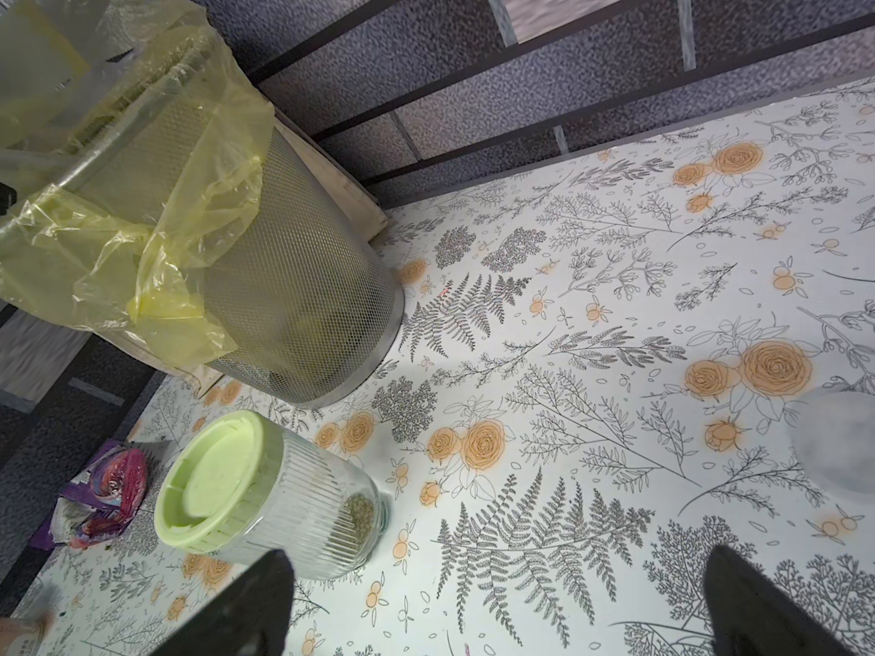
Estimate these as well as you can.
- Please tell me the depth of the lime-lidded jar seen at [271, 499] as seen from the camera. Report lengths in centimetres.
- ~24.8 centimetres
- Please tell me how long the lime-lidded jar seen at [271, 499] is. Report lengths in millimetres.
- ~145 millimetres
